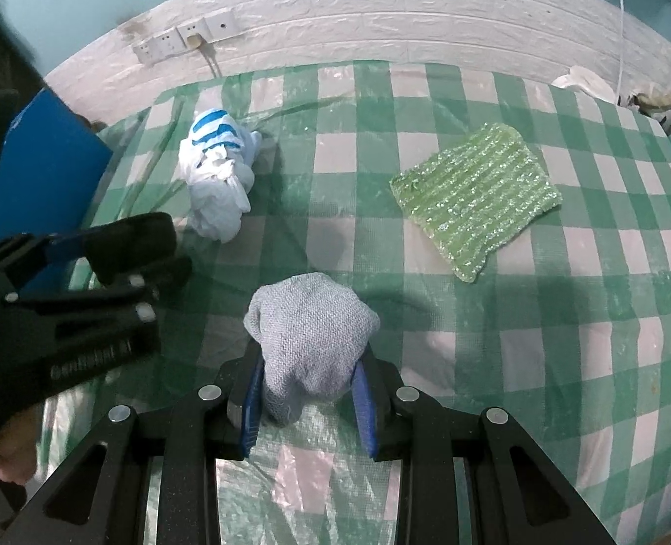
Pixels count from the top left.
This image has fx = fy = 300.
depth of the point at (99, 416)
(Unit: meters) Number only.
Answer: 0.143
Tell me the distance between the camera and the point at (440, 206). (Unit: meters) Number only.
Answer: 0.169
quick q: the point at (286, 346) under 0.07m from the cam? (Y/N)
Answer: N
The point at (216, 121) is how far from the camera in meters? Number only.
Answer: 0.166
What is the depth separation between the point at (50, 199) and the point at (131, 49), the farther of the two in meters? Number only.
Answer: 0.360
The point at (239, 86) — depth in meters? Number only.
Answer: 0.223
